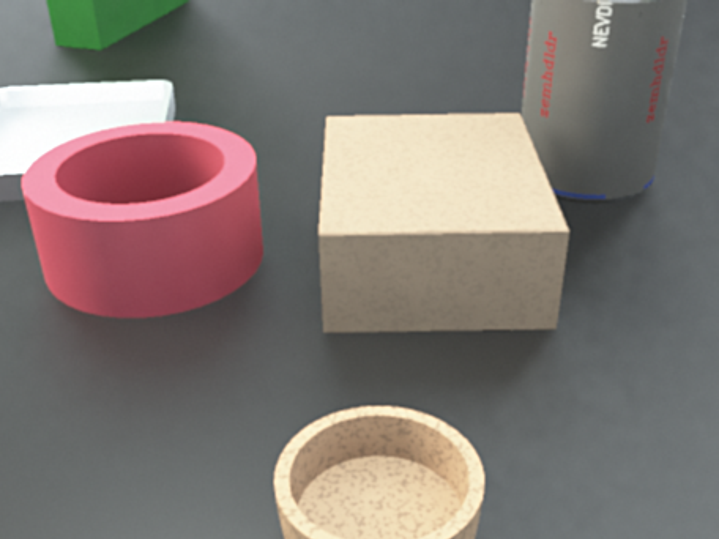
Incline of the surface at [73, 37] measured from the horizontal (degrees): 90
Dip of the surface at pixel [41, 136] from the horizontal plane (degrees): 0
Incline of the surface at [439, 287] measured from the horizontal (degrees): 90
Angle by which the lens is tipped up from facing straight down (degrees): 58
